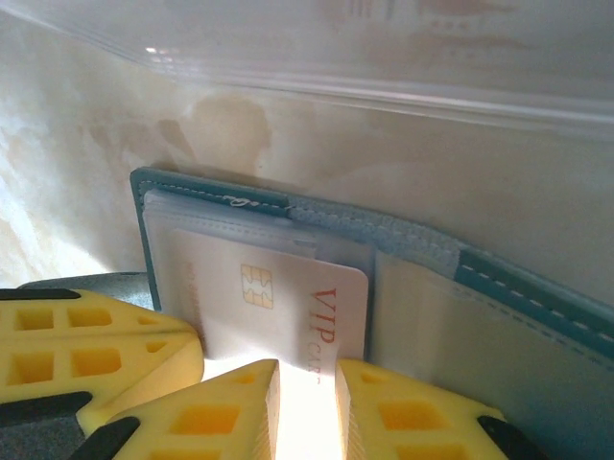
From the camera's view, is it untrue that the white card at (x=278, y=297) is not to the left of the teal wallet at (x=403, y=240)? yes
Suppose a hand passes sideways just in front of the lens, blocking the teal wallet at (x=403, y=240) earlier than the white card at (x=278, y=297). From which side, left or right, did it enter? right
